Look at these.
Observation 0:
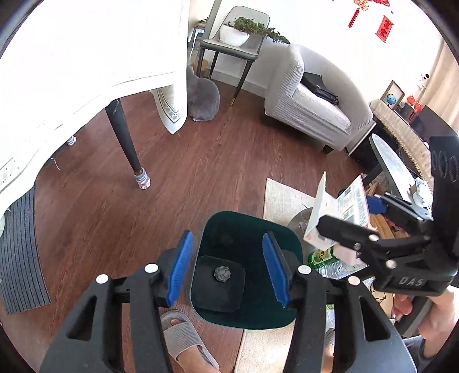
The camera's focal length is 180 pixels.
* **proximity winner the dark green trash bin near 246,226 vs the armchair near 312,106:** dark green trash bin
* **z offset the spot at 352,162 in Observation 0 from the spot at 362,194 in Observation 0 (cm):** 127.1
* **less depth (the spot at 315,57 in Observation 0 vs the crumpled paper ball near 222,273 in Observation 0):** crumpled paper ball near 222,273 in Observation 0
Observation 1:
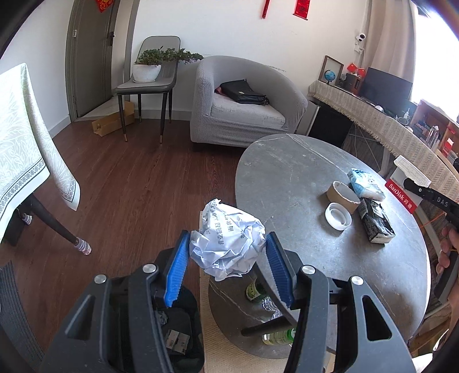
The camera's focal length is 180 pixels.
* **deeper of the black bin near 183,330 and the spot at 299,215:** black bin near 183,330
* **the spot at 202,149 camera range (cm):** 124.2
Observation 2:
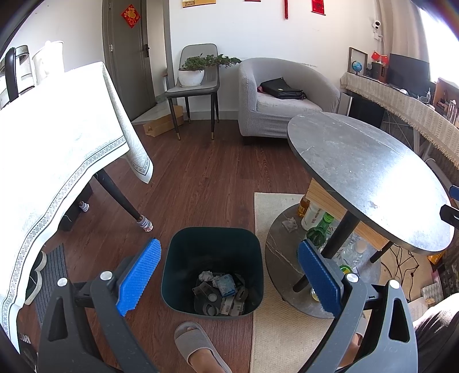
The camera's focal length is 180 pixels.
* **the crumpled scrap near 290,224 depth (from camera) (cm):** 61.5
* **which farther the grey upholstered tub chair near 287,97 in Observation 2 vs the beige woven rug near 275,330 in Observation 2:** grey upholstered tub chair
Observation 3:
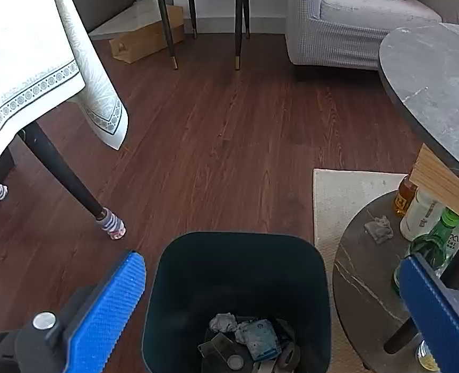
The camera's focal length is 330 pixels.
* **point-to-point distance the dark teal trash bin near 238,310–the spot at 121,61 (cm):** 144.9
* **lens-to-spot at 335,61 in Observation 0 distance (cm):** 103.7
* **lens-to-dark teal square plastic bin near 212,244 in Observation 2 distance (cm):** 49.0
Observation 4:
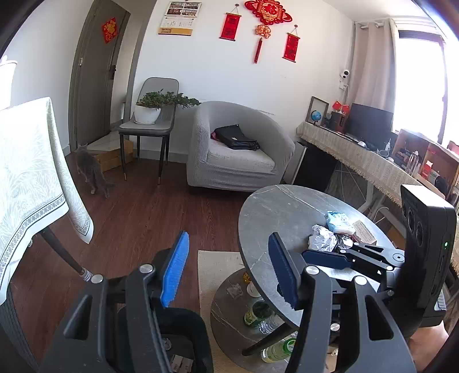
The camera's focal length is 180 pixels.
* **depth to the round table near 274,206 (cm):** 38.9
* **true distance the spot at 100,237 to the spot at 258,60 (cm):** 184.3
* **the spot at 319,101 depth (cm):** 153.3
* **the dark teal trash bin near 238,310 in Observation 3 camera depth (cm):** 62.1
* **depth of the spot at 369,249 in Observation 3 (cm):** 56.9
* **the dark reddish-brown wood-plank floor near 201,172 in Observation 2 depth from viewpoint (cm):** 108.1
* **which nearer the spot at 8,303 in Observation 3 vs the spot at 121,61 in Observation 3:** spot at 8,303 in Observation 3
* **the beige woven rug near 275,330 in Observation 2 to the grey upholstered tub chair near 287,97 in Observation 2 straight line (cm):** 137.1
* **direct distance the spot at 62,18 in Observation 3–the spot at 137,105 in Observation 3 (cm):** 84.5
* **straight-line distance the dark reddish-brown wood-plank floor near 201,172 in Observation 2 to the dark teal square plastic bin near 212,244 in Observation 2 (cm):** 65.9
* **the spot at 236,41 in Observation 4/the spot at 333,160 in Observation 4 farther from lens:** spot at 333,160 in Observation 4
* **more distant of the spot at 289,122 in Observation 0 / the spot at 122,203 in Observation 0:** spot at 289,122 in Observation 0
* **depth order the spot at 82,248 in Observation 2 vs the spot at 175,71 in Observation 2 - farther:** spot at 175,71 in Observation 2
